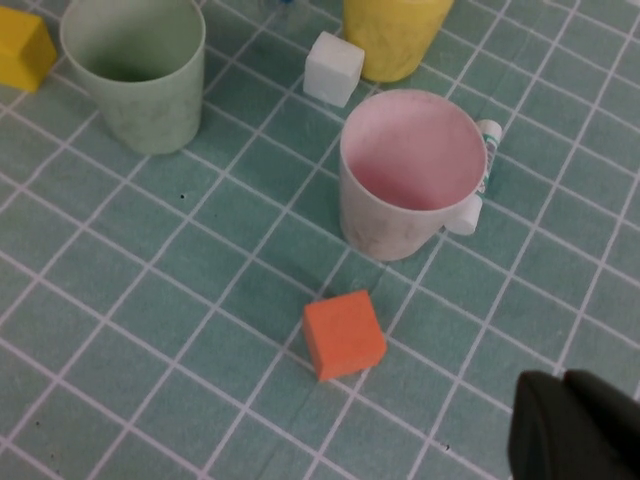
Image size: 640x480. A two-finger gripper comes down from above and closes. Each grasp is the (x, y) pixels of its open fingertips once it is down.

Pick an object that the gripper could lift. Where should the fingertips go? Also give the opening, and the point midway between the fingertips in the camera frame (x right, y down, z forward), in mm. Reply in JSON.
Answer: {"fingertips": [[289, 356], [383, 329]], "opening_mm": 60, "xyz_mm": [15, 56, 357]}

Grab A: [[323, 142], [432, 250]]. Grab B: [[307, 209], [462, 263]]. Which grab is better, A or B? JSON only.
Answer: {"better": "A", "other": "slips"}

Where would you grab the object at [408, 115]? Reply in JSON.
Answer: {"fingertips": [[330, 145], [474, 207]]}

